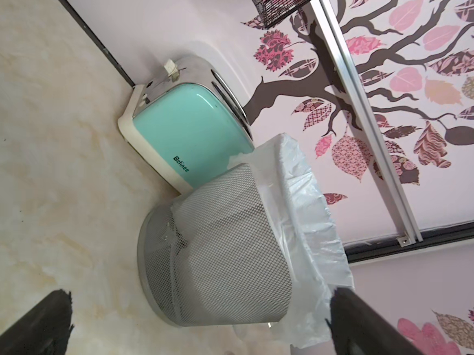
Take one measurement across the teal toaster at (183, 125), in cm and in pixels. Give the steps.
Physical size ≈ 21.6 cm
Endpoints: (141, 156), (231, 92)
Apparent size = √((231 − 141)² + (156 − 92)²) = 110 px
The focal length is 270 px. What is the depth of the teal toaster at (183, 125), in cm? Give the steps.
Distance from the camera = focal length × physical size ÷ apparent size = 270 × 21.6 ÷ 110 = 53.0 cm
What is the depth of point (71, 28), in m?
0.515
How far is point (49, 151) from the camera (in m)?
0.393
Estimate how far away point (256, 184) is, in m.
0.358
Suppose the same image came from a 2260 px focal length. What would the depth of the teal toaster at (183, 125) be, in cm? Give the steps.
Distance from the camera = focal length × physical size ÷ apparent size = 2260 × 21.6 ÷ 110 = 443.8 cm
